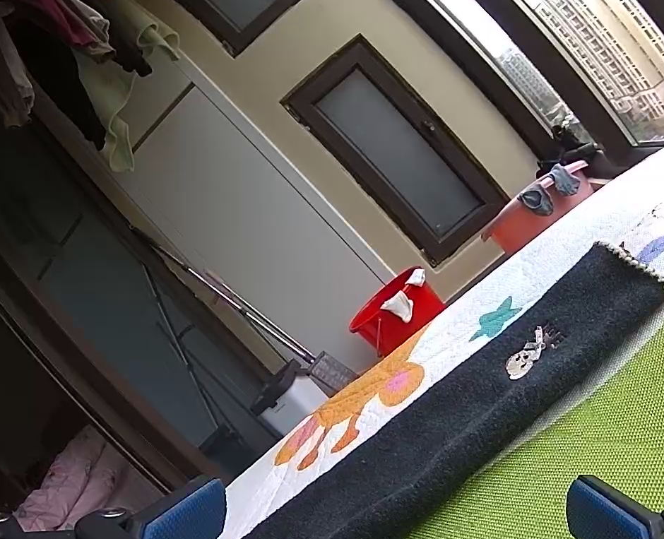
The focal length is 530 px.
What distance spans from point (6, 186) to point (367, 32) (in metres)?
1.628

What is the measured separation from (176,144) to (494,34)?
4.554 ft

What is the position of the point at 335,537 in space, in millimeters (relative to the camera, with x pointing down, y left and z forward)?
(117, 1, 212)

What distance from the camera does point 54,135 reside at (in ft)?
7.473

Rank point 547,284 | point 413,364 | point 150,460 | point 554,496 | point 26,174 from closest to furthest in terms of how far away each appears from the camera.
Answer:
1. point 554,496
2. point 547,284
3. point 413,364
4. point 150,460
5. point 26,174

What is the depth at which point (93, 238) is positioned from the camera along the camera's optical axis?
2.199 metres

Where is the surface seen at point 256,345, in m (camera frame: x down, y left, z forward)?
(0.332, 0.340, 2.316)

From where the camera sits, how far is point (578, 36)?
1.189 m

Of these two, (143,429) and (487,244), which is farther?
(487,244)

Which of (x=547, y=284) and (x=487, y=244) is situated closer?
(x=547, y=284)

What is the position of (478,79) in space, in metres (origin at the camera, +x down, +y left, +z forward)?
(-0.810, -0.582, 2.046)

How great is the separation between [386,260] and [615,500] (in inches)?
85.84

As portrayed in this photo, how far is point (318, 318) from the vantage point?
2.272 metres

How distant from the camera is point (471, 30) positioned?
1.950 metres

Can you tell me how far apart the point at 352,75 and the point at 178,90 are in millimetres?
756

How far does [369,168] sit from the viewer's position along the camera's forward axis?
2215 millimetres

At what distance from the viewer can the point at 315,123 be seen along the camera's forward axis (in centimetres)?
220.6

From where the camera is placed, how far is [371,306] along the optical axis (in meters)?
2.037

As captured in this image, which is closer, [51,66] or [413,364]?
[413,364]

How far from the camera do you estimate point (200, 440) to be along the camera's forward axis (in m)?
2.019

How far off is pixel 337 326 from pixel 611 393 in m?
2.100

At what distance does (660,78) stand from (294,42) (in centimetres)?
157.1

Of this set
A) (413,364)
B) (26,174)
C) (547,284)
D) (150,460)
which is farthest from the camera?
(26,174)
